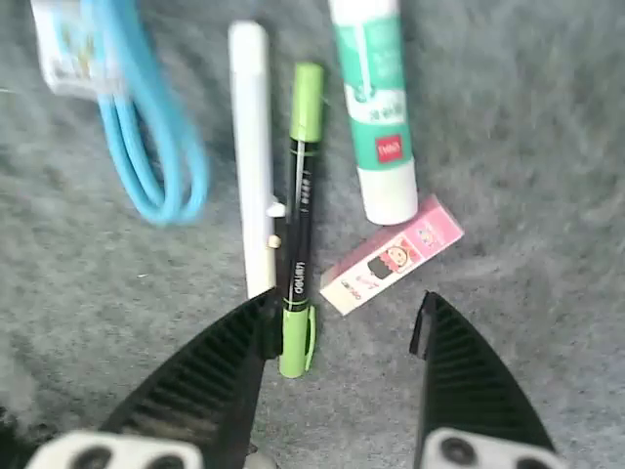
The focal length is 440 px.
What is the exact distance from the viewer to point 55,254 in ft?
0.632

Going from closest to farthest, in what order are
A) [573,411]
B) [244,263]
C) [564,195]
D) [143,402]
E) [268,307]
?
[143,402]
[268,307]
[564,195]
[244,263]
[573,411]

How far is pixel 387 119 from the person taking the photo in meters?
0.143

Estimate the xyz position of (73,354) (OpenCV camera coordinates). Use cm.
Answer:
(-12.4, 6.0, 22.1)

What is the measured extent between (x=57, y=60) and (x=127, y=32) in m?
0.031

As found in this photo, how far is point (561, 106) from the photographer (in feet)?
0.510

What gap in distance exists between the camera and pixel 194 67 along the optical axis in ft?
0.508

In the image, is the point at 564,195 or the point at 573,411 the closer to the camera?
the point at 564,195

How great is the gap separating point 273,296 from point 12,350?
179mm

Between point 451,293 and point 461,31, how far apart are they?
104 mm

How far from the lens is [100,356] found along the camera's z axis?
0.724ft

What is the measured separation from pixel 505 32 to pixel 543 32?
0.041 feet

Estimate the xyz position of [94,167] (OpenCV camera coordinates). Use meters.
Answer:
(-0.089, -0.026, 0.173)

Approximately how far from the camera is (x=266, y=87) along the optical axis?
152mm

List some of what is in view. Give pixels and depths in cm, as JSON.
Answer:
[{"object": "pink eraser box", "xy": [392, 255], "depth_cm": 17.0}, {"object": "white pen", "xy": [254, 156], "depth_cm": 15.9}, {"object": "glue stick", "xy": [376, 107], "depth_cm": 14.1}, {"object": "green pen", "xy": [297, 225], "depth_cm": 17.1}]

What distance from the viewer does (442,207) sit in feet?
0.533

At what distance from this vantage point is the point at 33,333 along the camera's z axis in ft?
0.705

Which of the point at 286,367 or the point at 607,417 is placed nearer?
the point at 286,367
